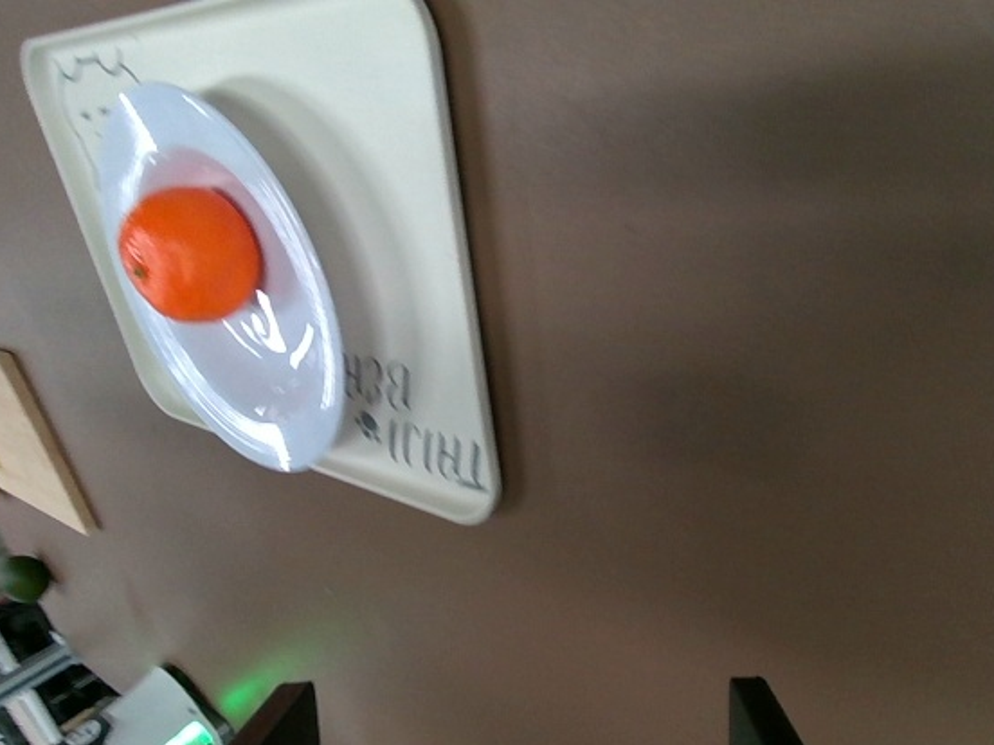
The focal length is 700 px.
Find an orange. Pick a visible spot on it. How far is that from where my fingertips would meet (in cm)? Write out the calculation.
Where the fingertips would meet: at (525, 688), depth ≈ 16.4 cm
Orange: at (189, 247), depth ≈ 36.3 cm
Forward = object depth - fingertip depth = 36.3 - 16.4 = 19.9 cm
Right of the fingertips ≈ -19.0 cm
Down from the fingertips ≈ -15.8 cm
Total distance = √(forward² + right² + down²) = √(19.9² + (-19.0)² + (-15.8)²) = 31.7 cm
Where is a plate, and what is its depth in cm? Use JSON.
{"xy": [256, 373], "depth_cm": 47.2}
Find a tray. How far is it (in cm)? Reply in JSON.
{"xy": [328, 85], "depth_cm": 32.3}
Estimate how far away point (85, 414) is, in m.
0.725
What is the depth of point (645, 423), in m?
0.302
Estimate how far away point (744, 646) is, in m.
0.323
